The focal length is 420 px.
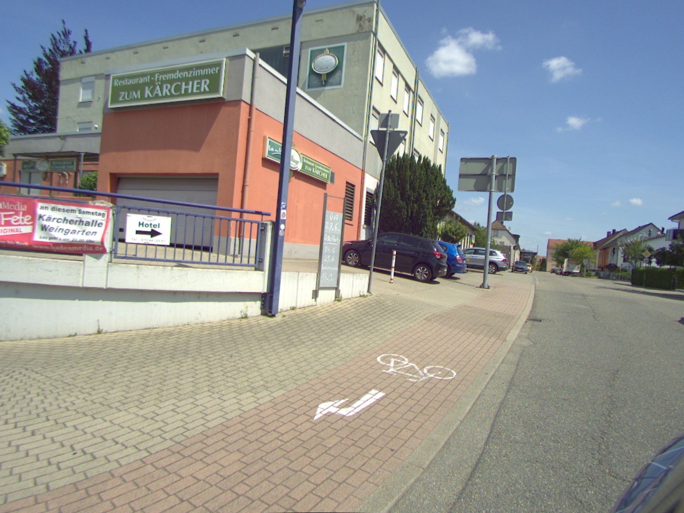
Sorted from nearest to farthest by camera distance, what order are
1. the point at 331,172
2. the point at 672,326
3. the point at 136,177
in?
1. the point at 672,326
2. the point at 136,177
3. the point at 331,172

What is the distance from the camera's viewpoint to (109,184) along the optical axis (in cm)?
1310

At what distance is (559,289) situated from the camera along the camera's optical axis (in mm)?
17817

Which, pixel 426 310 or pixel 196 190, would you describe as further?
pixel 196 190

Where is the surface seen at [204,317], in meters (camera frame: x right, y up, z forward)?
(-2.14, -0.92, 6.53)

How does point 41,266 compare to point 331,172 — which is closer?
point 41,266

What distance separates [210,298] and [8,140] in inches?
1046

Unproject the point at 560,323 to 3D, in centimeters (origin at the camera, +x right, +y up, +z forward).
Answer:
(476, -140, 952)

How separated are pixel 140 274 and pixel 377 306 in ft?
14.1

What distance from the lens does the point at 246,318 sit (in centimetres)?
680

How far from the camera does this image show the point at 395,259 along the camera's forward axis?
493 inches

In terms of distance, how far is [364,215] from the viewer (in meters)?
19.6

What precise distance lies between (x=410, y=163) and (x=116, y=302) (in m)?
16.0

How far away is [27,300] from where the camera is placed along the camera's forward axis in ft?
18.6

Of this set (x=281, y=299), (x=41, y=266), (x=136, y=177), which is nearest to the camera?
(x=41, y=266)

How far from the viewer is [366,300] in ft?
28.1

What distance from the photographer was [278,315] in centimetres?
705

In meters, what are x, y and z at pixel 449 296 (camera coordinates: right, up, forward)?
(2.87, -1.03, 11.59)

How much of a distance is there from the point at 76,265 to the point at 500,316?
26.8 feet

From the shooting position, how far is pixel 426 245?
1445 cm

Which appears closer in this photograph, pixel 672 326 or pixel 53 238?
pixel 53 238

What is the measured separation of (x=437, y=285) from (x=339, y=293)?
6182 millimetres

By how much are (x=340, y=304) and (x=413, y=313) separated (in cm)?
137
